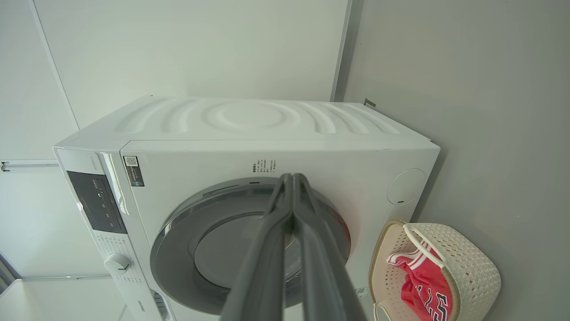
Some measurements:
Would the left arm have the shorter reach to the white dial, if arms stood at the photo's left and right edges?
Yes.
Turning the picture 90 degrees anticlockwise into portrait, which half would hold the white dial, the bottom or top?
Bottom.
